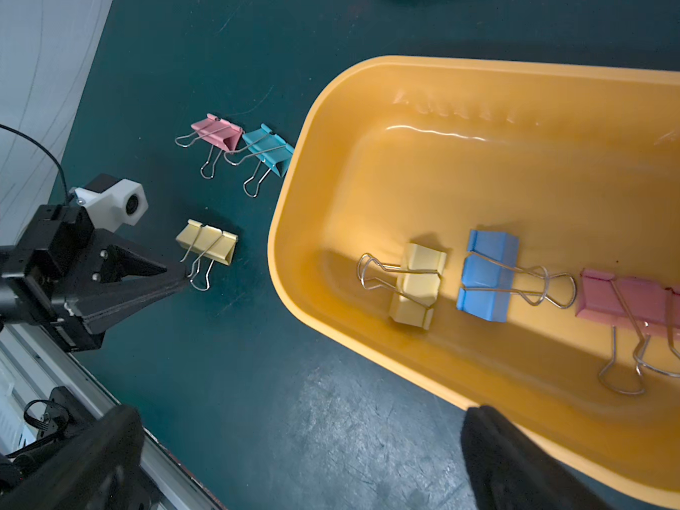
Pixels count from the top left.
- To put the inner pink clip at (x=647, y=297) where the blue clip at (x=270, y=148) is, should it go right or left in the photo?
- left
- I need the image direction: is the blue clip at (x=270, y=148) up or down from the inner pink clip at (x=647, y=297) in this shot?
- up
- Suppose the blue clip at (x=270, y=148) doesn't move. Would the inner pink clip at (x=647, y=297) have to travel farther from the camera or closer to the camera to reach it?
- farther
